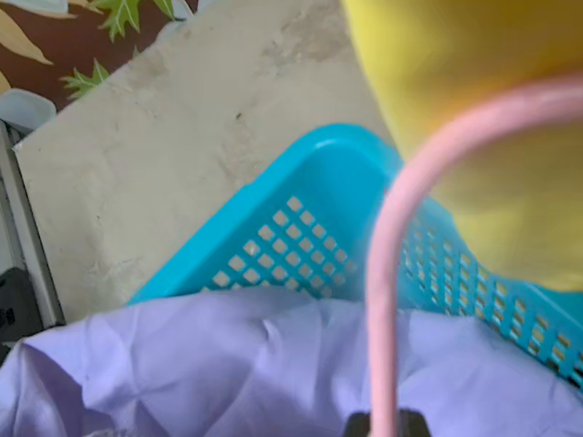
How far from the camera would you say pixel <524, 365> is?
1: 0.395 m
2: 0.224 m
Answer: 2
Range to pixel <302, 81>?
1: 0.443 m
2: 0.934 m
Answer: 1
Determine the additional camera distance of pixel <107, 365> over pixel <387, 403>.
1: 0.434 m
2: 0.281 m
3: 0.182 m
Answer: 3
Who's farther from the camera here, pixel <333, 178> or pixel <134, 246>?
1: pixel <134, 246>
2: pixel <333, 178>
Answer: 1
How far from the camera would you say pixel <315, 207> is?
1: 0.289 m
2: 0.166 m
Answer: 1
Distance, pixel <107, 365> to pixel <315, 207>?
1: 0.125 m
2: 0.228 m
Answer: 1
